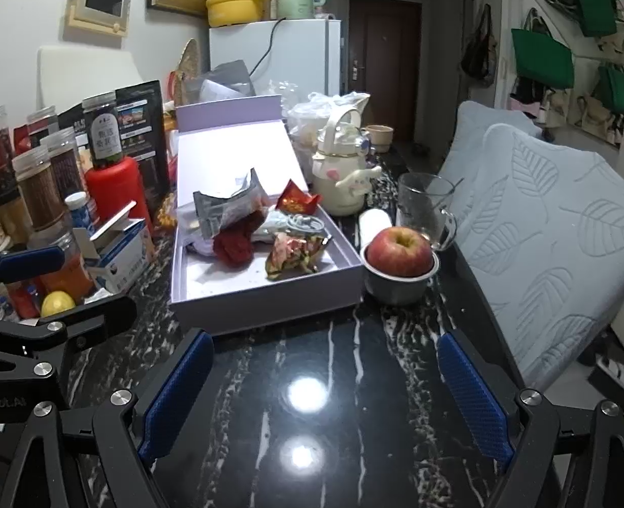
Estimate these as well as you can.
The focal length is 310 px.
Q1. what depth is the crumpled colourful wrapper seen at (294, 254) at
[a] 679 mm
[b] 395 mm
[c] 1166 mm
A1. b

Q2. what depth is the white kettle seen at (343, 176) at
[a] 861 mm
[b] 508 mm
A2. b

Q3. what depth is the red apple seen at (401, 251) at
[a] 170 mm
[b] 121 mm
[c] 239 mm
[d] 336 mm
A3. d

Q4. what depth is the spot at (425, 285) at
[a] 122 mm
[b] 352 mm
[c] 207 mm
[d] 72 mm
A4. b

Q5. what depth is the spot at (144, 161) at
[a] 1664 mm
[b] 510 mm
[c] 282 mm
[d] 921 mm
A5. b

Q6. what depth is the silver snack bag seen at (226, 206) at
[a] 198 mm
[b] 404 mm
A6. b

